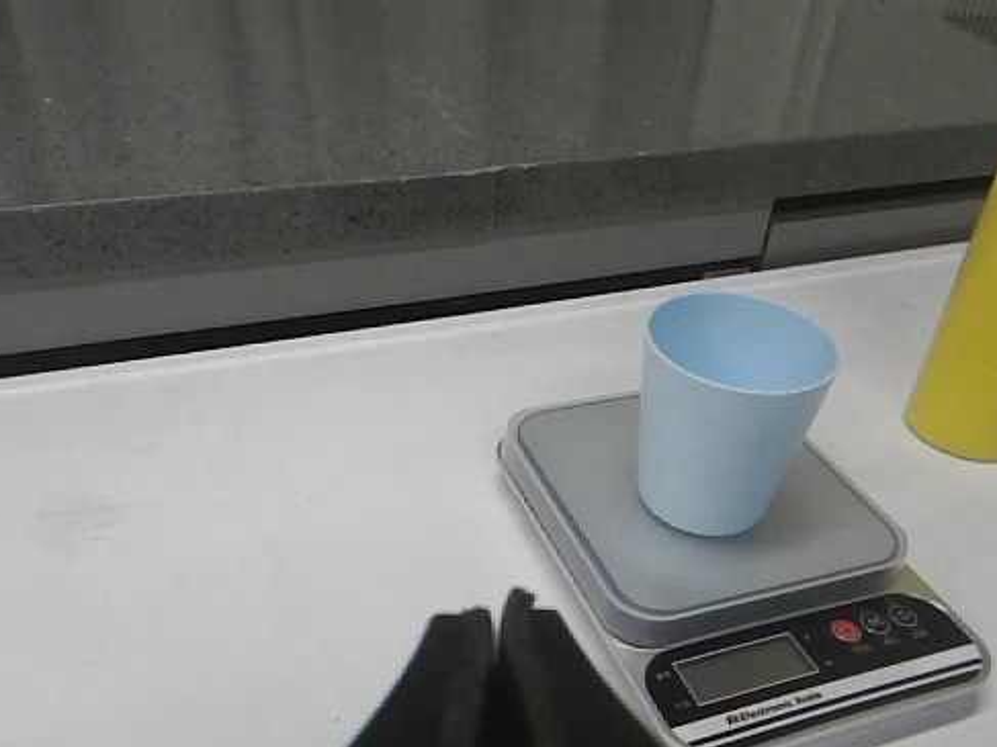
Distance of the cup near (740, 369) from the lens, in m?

0.431

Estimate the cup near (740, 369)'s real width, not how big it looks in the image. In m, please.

0.064

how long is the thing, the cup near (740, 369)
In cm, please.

10.0

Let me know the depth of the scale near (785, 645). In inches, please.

15.7

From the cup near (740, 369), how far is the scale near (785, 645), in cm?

11.7

